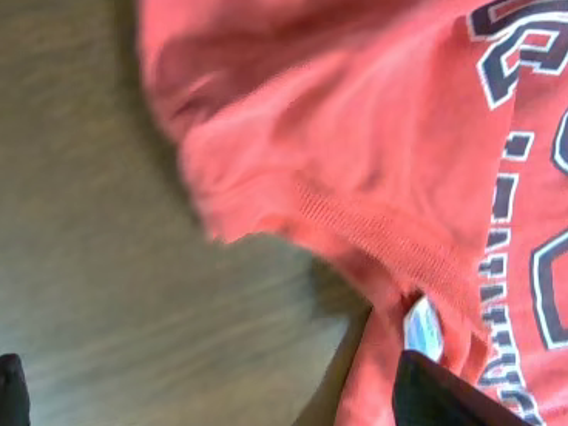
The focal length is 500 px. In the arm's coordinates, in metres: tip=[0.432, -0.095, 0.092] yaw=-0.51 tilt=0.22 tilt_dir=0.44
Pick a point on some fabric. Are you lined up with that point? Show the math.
Fabric: pixel (423, 82)
Spot straight below the gripper: (178, 215)
Error right in the picture ≈ 0.093 m
Error up in the picture ≈ 0.050 m
Picture right, in the arm's axes = (cos(yaw), sin(yaw)) = (cos(-0.51), sin(-0.51)) = (0.873, -0.488)
Picture up, in the arm's axes = (-sin(yaw), cos(yaw)) = (0.488, 0.873)
Move = error right × picture right + error up × picture up = 0.093 × (0.873, -0.488) + 0.050 × (0.488, 0.873) = (0.106, -0.002) m
Goal = tip + move = (0.432, -0.095) + (0.106, -0.002) = (0.538, -0.097) m
Distance to move = √(0.106² + (-0.002)²) = 0.106 m
Lined up (within 0.02 m)? 0.106 ≥ 0.02, so no
